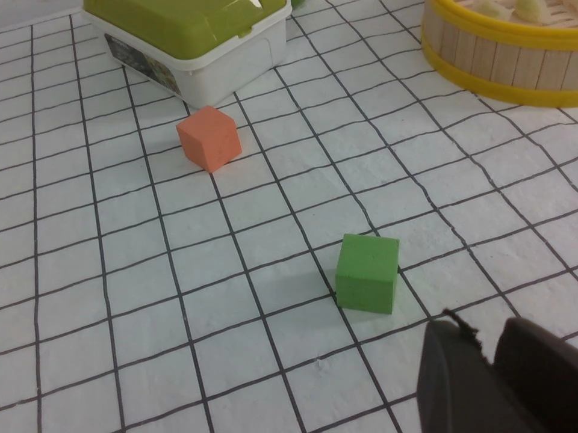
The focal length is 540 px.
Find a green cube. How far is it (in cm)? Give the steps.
Location: (368, 262)
Edge pixels: (361, 309), (372, 235)
Apparent span = sqrt((372 - 361)**2 + (309 - 235)**2) = 75 px
True span ~ 4.7 cm
Distance = focal length * true span / apparent span = 540 * 4.7 / 75 = 33.8 cm
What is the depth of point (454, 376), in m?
0.094
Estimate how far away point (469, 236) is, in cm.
37.8
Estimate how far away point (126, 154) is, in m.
0.484
